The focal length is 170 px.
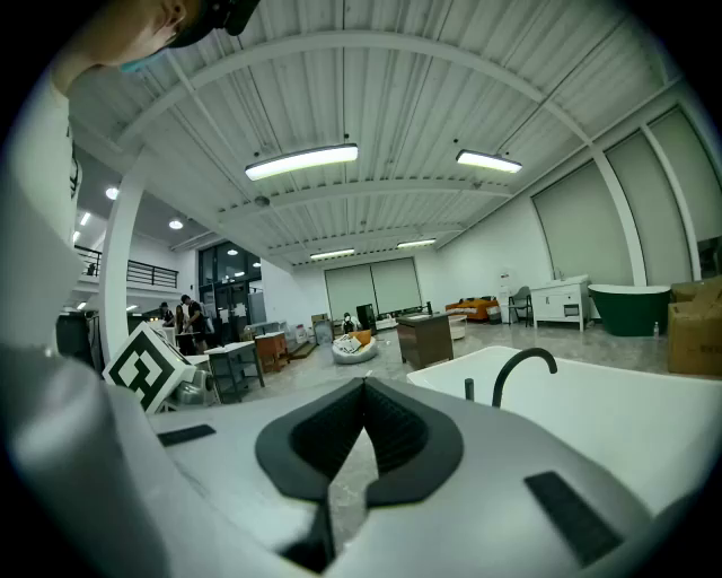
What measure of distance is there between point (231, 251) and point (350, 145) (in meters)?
6.653

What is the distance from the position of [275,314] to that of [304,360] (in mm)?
2715

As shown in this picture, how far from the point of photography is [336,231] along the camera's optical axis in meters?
4.098

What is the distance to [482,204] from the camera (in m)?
3.532

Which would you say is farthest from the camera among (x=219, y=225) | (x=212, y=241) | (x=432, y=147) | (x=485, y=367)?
(x=212, y=241)

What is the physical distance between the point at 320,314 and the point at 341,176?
4576 mm

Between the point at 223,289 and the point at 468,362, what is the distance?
7.913 m

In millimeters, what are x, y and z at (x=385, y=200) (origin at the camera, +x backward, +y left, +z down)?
(-3033, -397, -1774)

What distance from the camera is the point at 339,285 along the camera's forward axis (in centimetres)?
612.2

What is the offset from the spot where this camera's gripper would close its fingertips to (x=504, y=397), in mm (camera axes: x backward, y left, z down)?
(-722, -934, 643)

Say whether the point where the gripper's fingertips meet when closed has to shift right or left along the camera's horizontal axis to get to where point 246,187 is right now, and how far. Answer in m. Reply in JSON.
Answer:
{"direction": "left", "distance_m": 1.679}

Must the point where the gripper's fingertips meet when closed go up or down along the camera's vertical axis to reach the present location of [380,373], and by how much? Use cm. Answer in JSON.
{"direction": "down", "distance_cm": 118.4}

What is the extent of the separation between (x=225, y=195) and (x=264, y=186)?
639 mm

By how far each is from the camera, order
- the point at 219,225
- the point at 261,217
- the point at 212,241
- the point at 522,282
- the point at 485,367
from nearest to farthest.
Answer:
the point at 485,367
the point at 219,225
the point at 261,217
the point at 522,282
the point at 212,241

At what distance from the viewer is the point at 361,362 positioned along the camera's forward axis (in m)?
3.090

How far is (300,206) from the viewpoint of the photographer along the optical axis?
2.682 meters

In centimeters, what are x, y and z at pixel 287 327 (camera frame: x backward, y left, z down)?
(-538.0, 259.9, 118.6)

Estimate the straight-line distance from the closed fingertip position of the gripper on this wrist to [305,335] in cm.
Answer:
583.3

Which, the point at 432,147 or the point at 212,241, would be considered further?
the point at 212,241

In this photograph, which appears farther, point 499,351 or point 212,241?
point 212,241

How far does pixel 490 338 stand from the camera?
9.364 feet

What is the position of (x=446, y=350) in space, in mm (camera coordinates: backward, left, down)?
(-1962, -1022, 725)

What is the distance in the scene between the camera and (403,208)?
3.441 meters

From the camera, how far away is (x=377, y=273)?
6.245m

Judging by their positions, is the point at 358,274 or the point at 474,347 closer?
the point at 474,347

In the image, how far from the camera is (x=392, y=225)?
423.8 cm

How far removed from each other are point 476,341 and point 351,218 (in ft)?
11.868
